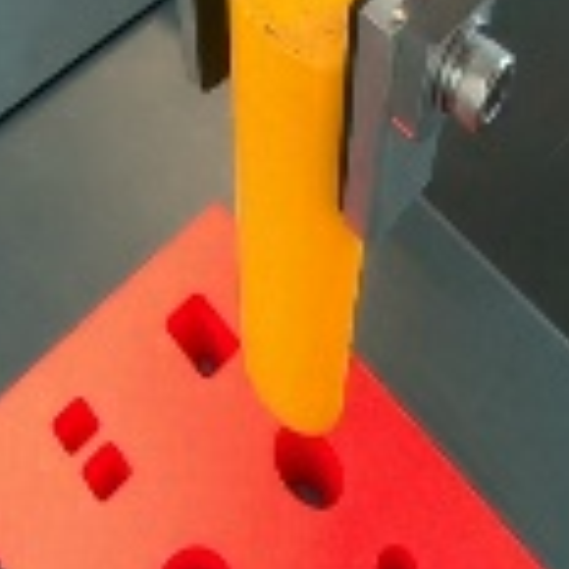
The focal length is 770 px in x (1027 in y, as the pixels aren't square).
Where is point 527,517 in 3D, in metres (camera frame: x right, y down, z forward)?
(0.125, 0.090, 0.397)

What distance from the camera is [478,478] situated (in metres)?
0.407

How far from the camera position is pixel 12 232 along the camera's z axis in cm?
47.2

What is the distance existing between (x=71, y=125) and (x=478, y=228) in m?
0.271

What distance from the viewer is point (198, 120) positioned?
0.517m

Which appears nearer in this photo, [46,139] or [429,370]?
[429,370]

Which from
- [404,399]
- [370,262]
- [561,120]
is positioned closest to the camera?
[561,120]

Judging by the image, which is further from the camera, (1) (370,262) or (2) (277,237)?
(1) (370,262)

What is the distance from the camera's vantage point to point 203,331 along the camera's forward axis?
41.0 cm

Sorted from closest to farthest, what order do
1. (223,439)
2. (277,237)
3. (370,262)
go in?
(277,237), (223,439), (370,262)

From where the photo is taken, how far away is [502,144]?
1.410 ft

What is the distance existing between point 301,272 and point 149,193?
13.49 inches

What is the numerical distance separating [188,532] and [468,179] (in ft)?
0.759

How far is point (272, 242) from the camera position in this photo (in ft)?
0.512

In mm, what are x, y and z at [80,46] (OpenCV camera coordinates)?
(-145, -127, 538)

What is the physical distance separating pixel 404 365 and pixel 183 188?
164mm

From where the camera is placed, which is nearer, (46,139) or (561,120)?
(561,120)

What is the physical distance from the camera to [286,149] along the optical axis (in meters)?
0.138

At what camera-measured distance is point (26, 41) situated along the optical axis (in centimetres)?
52.0

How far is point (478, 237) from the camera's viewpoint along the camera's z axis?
0.468m

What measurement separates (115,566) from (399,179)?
0.243 m

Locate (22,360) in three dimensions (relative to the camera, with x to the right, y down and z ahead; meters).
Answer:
(-0.150, 0.033, 0.432)

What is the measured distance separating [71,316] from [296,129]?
0.338 metres
